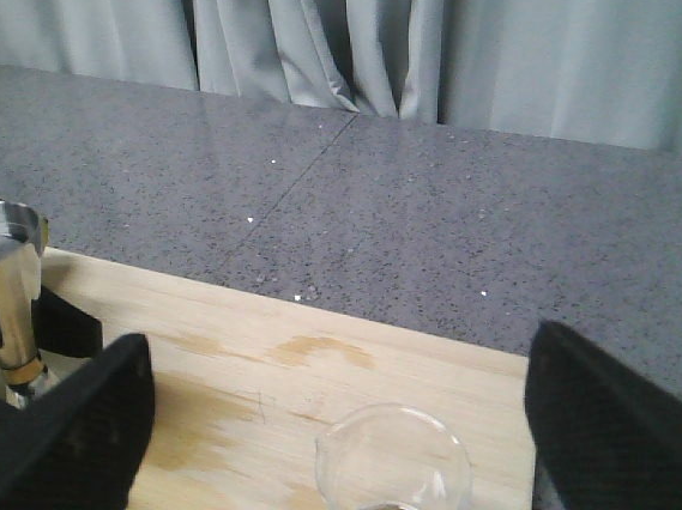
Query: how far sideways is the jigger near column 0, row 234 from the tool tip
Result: left: 12.4 cm
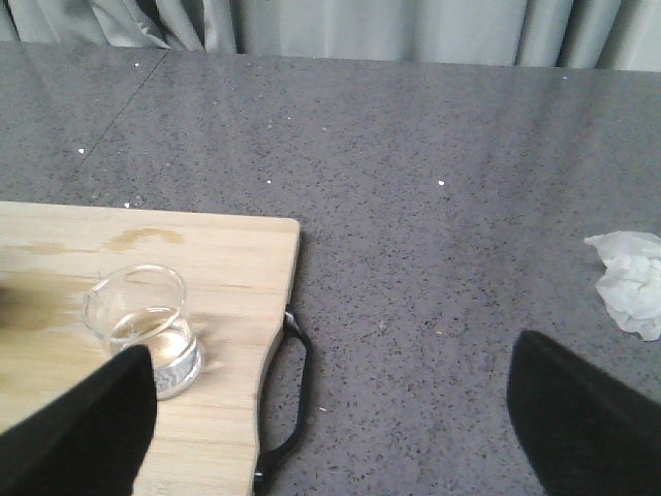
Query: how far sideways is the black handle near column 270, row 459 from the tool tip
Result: left: 3.2 cm
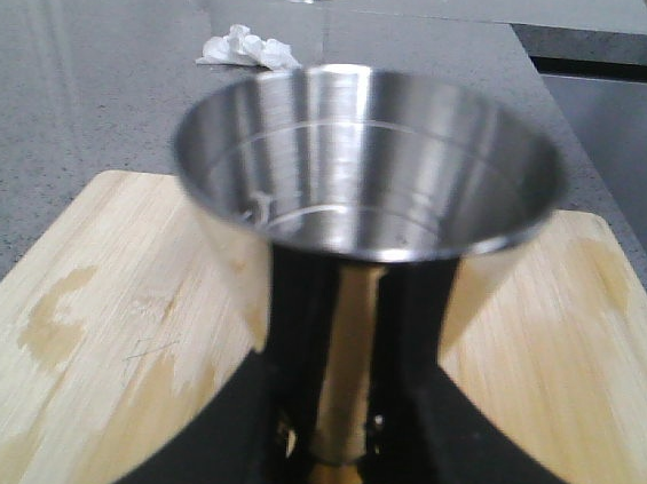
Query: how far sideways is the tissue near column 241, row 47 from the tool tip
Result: left: 8.1 cm
